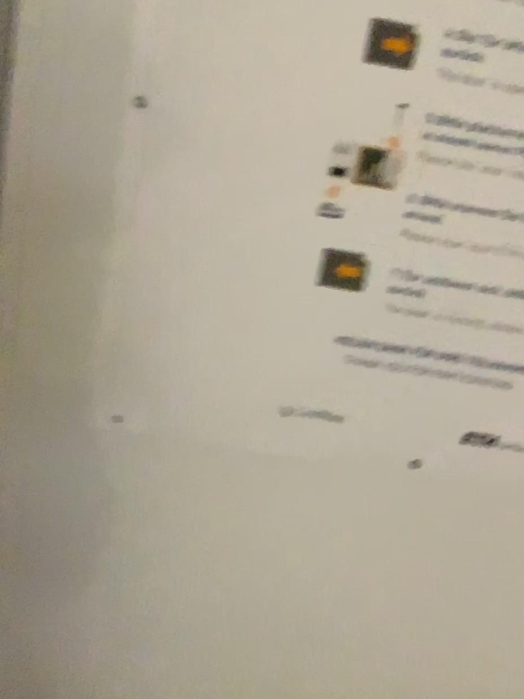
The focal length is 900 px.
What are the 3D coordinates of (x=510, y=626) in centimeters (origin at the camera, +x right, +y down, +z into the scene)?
(37, 42, 134)

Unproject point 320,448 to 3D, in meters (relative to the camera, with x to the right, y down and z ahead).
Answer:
(0.08, 0.14, 1.25)

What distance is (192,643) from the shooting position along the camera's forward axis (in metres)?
1.34

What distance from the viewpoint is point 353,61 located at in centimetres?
109

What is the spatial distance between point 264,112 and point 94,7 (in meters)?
0.24

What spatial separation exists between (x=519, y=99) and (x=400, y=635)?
787 millimetres

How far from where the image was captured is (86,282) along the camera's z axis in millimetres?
1179

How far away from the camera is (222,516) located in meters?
1.28

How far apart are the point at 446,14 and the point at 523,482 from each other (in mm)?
641

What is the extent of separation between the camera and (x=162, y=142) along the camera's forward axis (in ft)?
3.65

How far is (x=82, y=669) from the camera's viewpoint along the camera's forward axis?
4.45 feet

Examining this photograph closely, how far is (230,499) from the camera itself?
1274mm

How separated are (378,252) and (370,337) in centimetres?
12

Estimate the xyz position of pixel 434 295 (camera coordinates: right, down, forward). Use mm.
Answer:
(227, -71, 1174)

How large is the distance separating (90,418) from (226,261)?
0.29 meters

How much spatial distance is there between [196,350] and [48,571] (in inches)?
15.7

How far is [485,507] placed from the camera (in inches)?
50.3

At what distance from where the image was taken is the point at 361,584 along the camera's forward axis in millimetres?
1318
